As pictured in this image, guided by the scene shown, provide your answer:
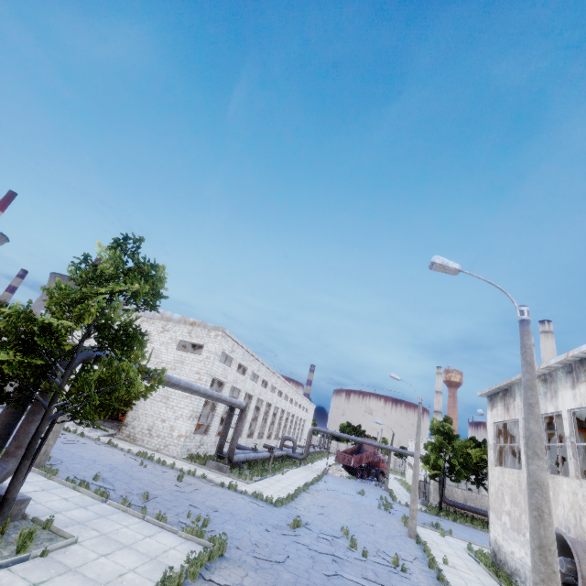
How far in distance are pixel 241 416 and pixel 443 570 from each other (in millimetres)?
15891

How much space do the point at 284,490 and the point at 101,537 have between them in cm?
1658

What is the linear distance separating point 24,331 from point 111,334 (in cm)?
213

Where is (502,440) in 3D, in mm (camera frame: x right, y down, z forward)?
(13132, 9282, 18391)

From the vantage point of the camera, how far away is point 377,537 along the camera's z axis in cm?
1730

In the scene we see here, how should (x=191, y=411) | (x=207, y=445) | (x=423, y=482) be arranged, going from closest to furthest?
(x=191, y=411) → (x=207, y=445) → (x=423, y=482)

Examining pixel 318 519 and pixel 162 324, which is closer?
pixel 318 519

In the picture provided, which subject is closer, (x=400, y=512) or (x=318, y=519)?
(x=318, y=519)

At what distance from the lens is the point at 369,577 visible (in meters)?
11.6

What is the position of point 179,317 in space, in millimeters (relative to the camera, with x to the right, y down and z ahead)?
(-11623, 2474, 29875)

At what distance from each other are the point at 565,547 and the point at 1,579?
18.2 m

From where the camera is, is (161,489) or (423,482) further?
(423,482)

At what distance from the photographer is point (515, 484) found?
15.9 m

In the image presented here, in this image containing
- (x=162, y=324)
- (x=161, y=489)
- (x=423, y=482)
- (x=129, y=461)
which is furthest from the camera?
(x=423, y=482)

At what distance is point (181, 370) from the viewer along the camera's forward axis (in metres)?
27.5

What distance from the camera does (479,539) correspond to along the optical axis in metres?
24.2

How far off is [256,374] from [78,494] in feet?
87.4

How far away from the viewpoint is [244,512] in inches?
600

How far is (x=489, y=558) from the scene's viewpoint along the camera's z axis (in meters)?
17.3

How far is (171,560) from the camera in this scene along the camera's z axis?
902 cm

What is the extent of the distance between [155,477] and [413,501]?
54.9ft

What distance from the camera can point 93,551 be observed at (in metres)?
8.41

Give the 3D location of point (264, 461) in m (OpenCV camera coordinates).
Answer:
(-3.15, 18.47, 32.03)
